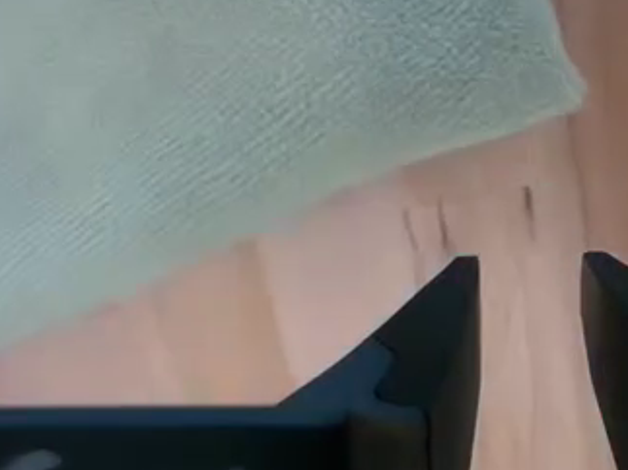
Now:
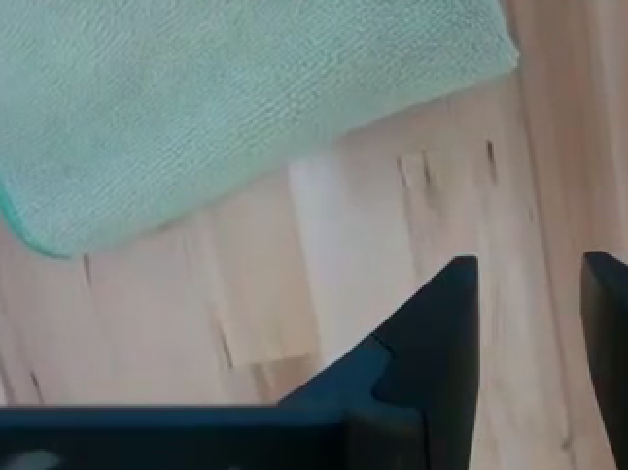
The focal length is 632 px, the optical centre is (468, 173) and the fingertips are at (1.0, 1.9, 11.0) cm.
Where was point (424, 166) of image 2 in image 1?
[440, 225]
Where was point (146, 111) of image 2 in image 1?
[39, 173]
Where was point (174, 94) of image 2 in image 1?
[77, 148]
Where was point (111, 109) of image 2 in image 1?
out of view
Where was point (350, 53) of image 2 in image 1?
[340, 93]
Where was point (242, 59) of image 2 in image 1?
[174, 101]
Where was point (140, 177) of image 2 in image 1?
[41, 262]
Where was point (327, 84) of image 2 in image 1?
[305, 139]
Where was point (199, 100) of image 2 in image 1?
[115, 158]
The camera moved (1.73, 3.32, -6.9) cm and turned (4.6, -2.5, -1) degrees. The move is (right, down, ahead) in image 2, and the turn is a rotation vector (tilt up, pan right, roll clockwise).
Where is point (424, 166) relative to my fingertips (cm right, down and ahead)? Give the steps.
Match in image 1: (440, 225)
Lens distortion: small
With the camera's turn undone = (440, 225) rotated by (-4.6, 2.5, 1) degrees = (466, 276)
Shift in y = 276 − 166 = 110 px
Pixels from centre = 276 − 173 = 103 px
Depth = (focal length × move down − pixels from centre × move ahead) ÷ shift = (632 × 3.32 − 103 × (-6.9)) ÷ 110 = (2098.24 − (-710.7)) ÷ 110 = 2808.94 ÷ 110 = 25.5 cm
Right of the camera = (x − centre x) × depth ÷ focal length = (424 − 468) × 25.5 ÷ 632 = -1.8 cm
Down from the camera = (y − centre y) × depth ÷ focal length = (166 − 173) × 25.5 ÷ 632 = -0.3 cm
From the fingertips = (right, down, depth) − fingertips = (-1.8, -0.3, 25.5) − (1.0, 1.9, 11.0) = (-2.8, -2.2, 14.5) cm
If I closed now, would that point be between the fingertips? no
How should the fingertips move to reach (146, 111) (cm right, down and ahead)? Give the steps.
Match in image 1: (39, 173)
Lens distortion: small
With the camera's turn undone = (39, 173) rotated by (-4.6, 2.5, 1) degrees = (77, 216)
Shift in y = 216 − 111 = 105 px
Pixels from centre = 216 − 173 = 43 px
Depth = (focal length × move down − pixels from centre × move ahead) ÷ shift = (632 × 3.32 − 43 × (-6.9)) ÷ 105 = (2098.24 − (-296.7)) ÷ 105 = 2394.94 ÷ 105 = 22.8 cm
Right of the camera = (x − centre x) × depth ÷ focal length = (146 − 468) × 22.8 ÷ 632 = -11.6 cm
Down from the camera = (y − centre y) × depth ÷ focal length = (111 − 173) × 22.8 ÷ 632 = -2.2 cm
From the fingertips = (right, down, depth) − fingertips = (-11.6, -2.2, 22.8) − (1.0, 1.9, 11.0) = (-12.6, -4.1, 11.8) cm
If I closed now, would that point be between the fingertips? no
